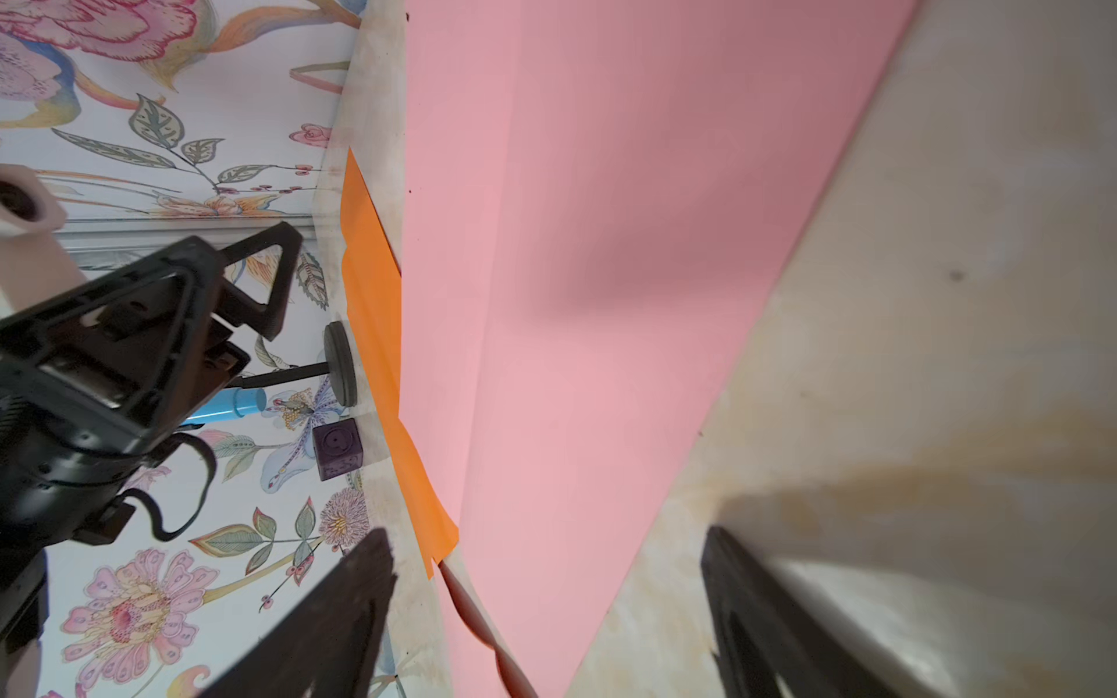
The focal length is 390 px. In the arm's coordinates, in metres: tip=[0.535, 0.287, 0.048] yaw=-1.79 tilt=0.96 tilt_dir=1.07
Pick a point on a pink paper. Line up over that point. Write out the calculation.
Pink paper: at (626, 136)
Going straight down, the gripper lands at: (641, 504)
Error right in the image ≈ -0.010 m
Error up in the image ≈ 0.094 m
Image right, in the arm's axes = (cos(yaw), sin(yaw)) = (cos(-1.79), sin(-1.79)) = (-0.217, -0.976)
Image up, in the arm's axes = (-sin(yaw), cos(yaw)) = (0.976, -0.217)
Move = error right * image right + error up * image up = -0.010 * (-0.217, -0.976) + 0.094 * (0.976, -0.217) = (0.094, -0.011) m
New position = tip + move = (0.535, 0.287) + (0.094, -0.011) = (0.629, 0.276) m
Length of the move = sqrt(0.094^2 + (-0.011)^2) = 0.095 m
Lined up before moving (within 0.02 m)? 0.095 >= 0.02, so no
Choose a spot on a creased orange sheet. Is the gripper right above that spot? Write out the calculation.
Creased orange sheet: at (370, 272)
Going straight down, the gripper lands at: (641, 504)
Error right in the image ≈ -0.298 m
Error up in the image ≈ 0.041 m
Image right, in the arm's axes = (cos(yaw), sin(yaw)) = (cos(-1.79), sin(-1.79)) = (-0.217, -0.976)
Image up, in the arm's axes = (-sin(yaw), cos(yaw)) = (0.976, -0.217)
Move = error right * image right + error up * image up = -0.298 * (-0.217, -0.976) + 0.041 * (0.976, -0.217) = (0.105, 0.282) m
New position = tip + move = (0.535, 0.287) + (0.105, 0.282) = (0.640, 0.569) m
Length of the move = sqrt(0.105^2 + 0.282^2) = 0.301 m
Lined up (within 0.02 m)? 0.301 >= 0.02, so no
